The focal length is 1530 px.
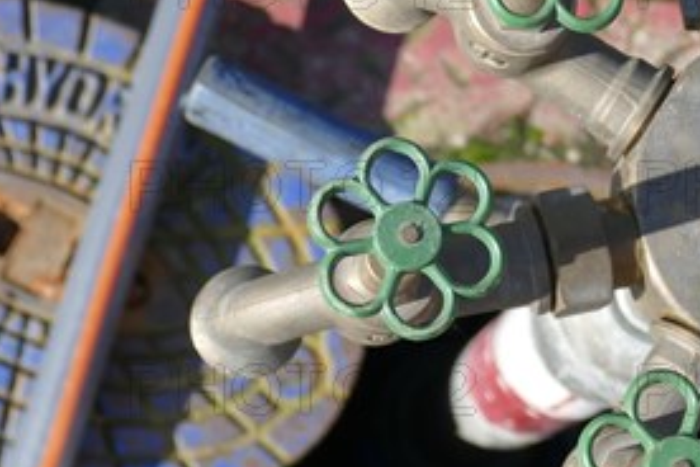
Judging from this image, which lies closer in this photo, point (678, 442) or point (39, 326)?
point (678, 442)

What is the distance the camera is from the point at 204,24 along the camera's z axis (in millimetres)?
2318

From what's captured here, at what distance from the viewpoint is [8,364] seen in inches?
94.5

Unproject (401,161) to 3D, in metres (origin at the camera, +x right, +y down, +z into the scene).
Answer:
(0.07, -0.10, 2.10)

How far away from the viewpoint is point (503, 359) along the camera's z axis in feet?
7.07

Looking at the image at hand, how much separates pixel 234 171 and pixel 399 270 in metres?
1.33

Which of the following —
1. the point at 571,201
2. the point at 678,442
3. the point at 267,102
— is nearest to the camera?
the point at 678,442

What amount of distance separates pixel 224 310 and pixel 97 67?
3.13 ft

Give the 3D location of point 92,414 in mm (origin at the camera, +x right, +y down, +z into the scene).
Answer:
(-404, 285, 2400)

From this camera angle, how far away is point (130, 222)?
7.53 ft

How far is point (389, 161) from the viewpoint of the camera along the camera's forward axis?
2.08 m

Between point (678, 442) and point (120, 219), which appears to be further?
point (120, 219)

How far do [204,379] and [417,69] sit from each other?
651 mm

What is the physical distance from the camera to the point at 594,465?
4.13ft

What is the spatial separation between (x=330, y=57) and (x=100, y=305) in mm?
625

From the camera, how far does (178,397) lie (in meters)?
2.42

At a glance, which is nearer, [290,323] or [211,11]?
[290,323]

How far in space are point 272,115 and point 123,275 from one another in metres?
0.34

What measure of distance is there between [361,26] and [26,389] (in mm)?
829

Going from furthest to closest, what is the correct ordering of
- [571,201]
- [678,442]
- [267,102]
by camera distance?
[267,102] > [571,201] > [678,442]

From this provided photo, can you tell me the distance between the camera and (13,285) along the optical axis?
2.40m

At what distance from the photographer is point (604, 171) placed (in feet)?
8.34

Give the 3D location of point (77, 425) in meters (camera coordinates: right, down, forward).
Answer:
(-0.41, 0.29, 2.28)
